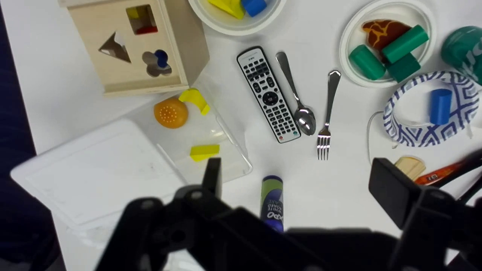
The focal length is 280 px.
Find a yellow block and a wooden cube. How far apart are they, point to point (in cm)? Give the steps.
Yellow block: pixel (203, 151), depth: about 62.4 cm
Wooden cube: pixel (134, 31), depth: about 37.2 cm
Gap in the image plane: about 18.5 cm
Depth gap = 62.4 - 37.2 = 25.2 cm
Straight-line distance = sqrt(gap in the image plane^2 + depth gap^2) = sqrt(18.5^2 + 25.2^2) = 31.3 cm
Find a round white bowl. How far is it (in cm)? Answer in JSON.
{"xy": [220, 21], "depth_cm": 44.5}
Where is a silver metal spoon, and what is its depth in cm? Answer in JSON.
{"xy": [303, 116], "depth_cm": 55.3}
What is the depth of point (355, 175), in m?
0.636
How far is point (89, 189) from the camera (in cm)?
58.8
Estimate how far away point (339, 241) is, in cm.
9.2
